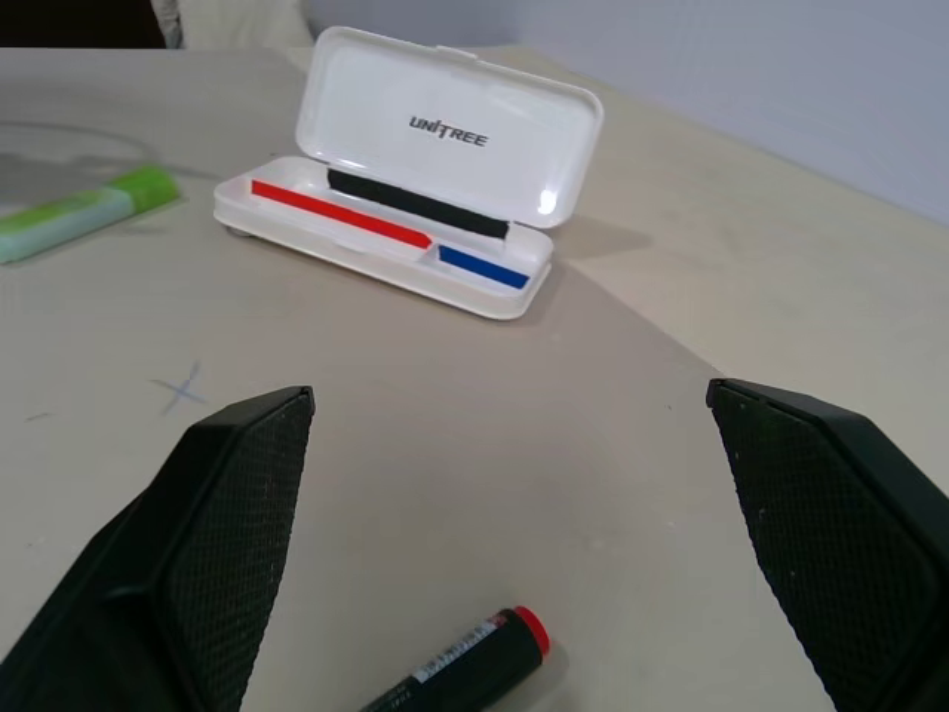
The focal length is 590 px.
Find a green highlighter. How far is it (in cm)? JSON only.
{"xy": [31, 230], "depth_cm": 31.2}
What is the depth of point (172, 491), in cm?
6.4
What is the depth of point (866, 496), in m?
0.064
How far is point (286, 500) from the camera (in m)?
0.088
